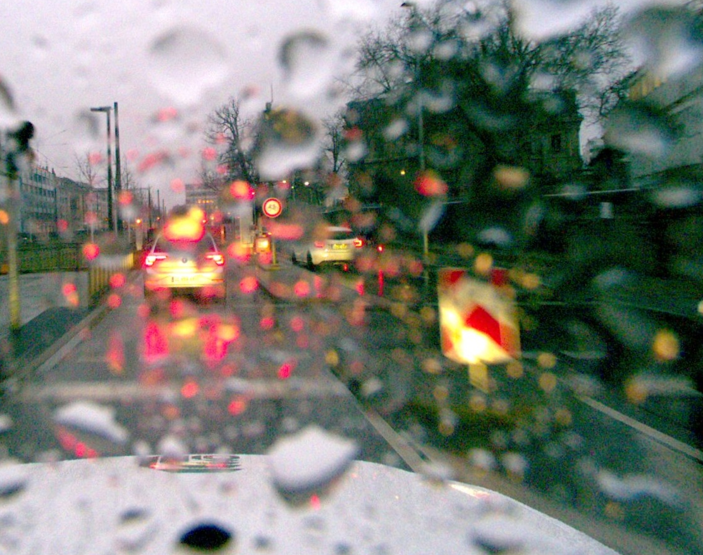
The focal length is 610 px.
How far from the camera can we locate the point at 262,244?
19.2 m

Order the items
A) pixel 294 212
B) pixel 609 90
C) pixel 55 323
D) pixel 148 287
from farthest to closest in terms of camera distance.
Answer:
pixel 294 212
pixel 148 287
pixel 55 323
pixel 609 90

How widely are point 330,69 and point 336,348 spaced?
2.44m

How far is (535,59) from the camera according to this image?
5.51m

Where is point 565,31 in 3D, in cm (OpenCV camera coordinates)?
(162, -195, 539)

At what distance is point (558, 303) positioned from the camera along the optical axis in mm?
5688

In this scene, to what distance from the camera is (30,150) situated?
26.1ft

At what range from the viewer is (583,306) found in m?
5.65

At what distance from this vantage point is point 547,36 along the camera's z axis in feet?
17.8

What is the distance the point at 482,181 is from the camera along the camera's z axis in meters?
39.7

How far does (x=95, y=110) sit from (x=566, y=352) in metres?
13.1

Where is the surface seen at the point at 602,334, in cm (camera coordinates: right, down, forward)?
(186, 41, 564)

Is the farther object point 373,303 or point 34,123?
point 34,123

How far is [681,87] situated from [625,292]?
2811 centimetres

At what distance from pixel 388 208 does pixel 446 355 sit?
1334 mm

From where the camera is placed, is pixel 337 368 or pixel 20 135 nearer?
pixel 337 368

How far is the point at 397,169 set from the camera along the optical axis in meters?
5.66

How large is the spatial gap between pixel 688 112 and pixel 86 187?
24.6m

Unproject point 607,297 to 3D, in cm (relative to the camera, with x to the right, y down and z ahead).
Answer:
(190, 12, 562)

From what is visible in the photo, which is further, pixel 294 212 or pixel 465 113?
pixel 465 113

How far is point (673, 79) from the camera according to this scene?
103ft

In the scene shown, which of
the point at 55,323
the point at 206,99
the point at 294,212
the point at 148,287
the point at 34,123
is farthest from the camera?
the point at 294,212

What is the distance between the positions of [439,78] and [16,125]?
5.86 meters
